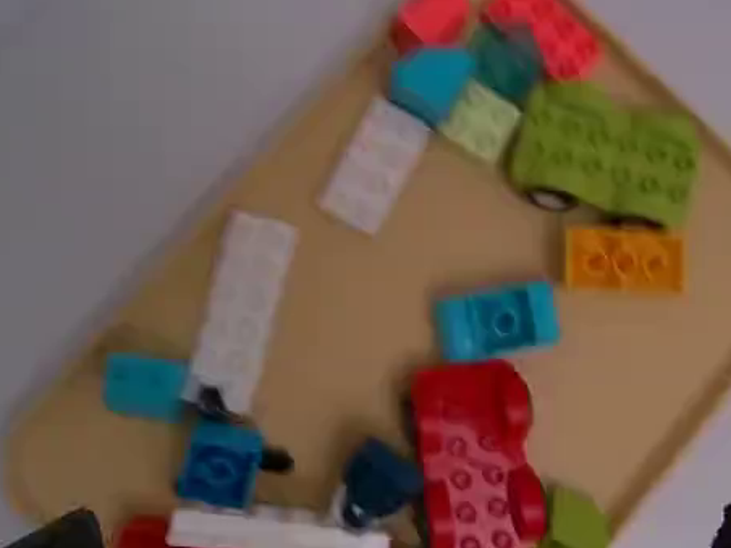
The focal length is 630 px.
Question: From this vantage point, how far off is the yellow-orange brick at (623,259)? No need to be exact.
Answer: Approximately 32 centimetres

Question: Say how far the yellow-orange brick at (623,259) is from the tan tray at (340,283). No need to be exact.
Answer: Approximately 15 centimetres

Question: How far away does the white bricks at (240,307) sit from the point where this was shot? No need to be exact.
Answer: Approximately 32 centimetres

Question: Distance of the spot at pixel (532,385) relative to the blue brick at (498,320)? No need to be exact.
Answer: Approximately 5 centimetres

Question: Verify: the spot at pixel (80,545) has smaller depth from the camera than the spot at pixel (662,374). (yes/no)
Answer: Yes

